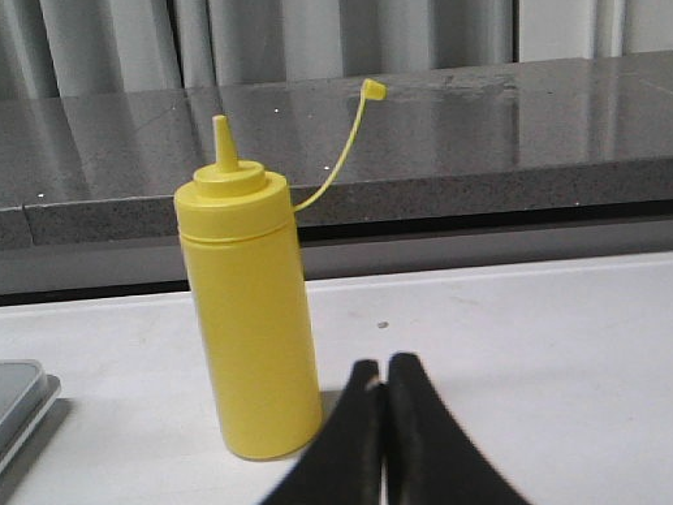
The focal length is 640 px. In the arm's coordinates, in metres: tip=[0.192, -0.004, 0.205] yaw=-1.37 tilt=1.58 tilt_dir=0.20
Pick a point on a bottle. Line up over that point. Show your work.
Bottle: at (237, 225)
Going straight down, the gripper lands: below the picture
Offset right in the picture ≈ -0.083 m
Offset up in the picture ≈ 0.207 m
Picture right, in the arm's axes = (cos(yaw), sin(yaw)) = (cos(-1.37), sin(-1.37)) = (0.199, -0.980)
Picture up, in the arm's axes = (-sin(yaw), cos(yaw)) = (0.980, 0.199)
Move = offset right · picture right + offset up · picture up = -0.083 · (0.199, -0.980) + 0.207 · (0.980, 0.199) = (0.186, 0.123) m
Goal = tip + move = (0.192, -0.004) + (0.186, 0.123) = (0.378, 0.119) m
Distance to move = √(0.186² + 0.123²) = 0.223 m
Lined up before the move (within 0.02 m)? 0.223 ≥ 0.02, so no
